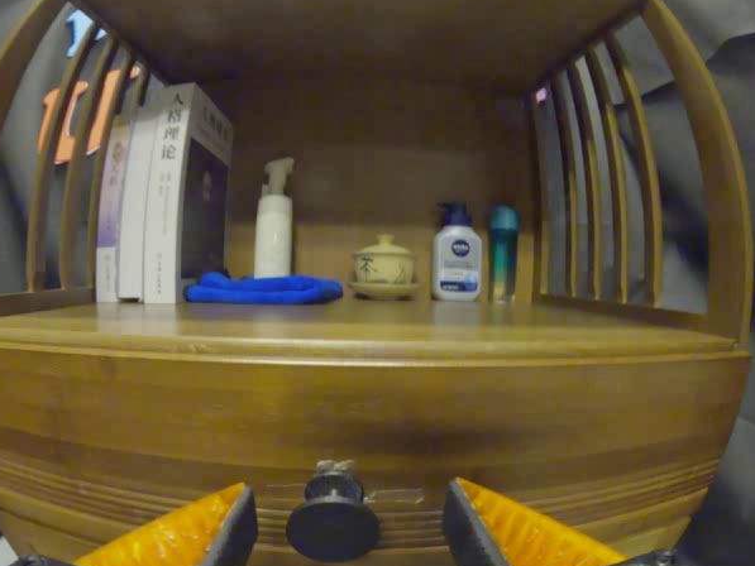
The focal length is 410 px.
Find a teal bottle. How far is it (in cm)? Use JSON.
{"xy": [505, 250], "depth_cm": 51.8}
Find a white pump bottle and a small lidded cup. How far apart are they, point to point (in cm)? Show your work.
White pump bottle: pixel (273, 222), depth ≈ 47.4 cm
Small lidded cup: pixel (385, 263), depth ≈ 45.4 cm
Difference across the image ≈ 14.7 cm
Depth difference = 47.4 − 45.4 = 2.0 cm
Distance = √(difference across the image² + depth difference²) = √(14.7² + 2.0²) = 14.8 cm
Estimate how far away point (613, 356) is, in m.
0.18
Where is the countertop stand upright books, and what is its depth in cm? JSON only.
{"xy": [166, 196], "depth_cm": 35.0}
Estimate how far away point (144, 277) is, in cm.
36.5
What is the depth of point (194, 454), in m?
0.18
